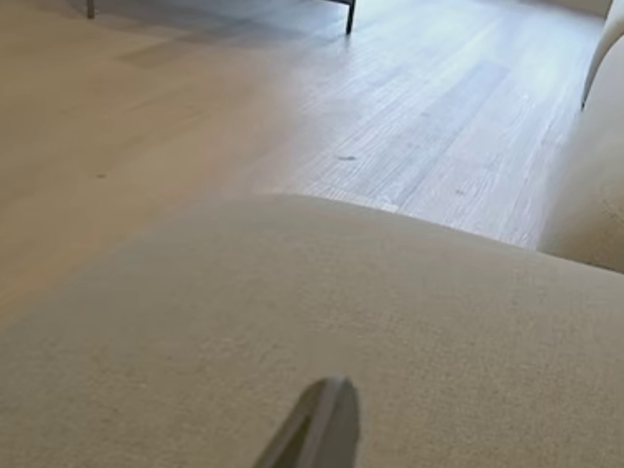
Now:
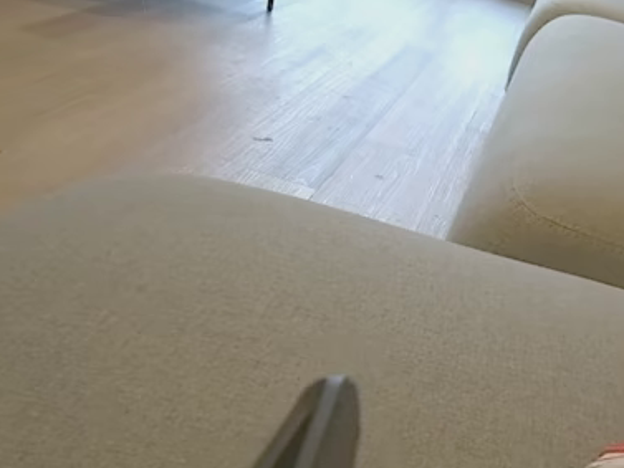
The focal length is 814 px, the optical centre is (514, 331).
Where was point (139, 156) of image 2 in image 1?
[232, 177]
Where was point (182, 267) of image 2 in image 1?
[306, 284]
